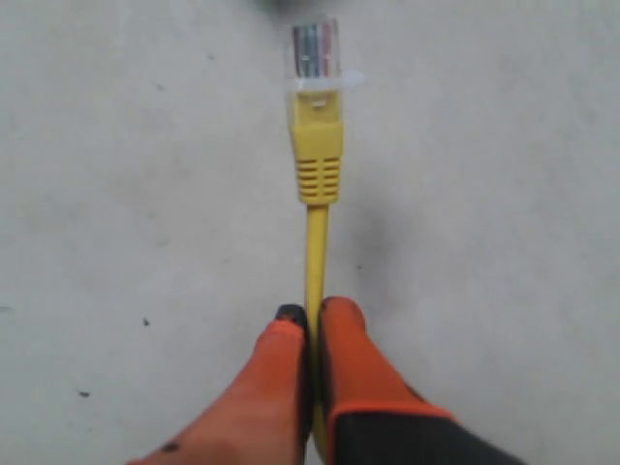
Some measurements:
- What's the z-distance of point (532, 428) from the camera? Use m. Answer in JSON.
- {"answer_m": 0.175}
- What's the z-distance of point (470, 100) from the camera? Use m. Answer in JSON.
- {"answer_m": 0.160}
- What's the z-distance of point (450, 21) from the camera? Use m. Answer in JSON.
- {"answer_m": 0.157}
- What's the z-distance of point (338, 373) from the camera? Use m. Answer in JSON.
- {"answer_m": 0.083}
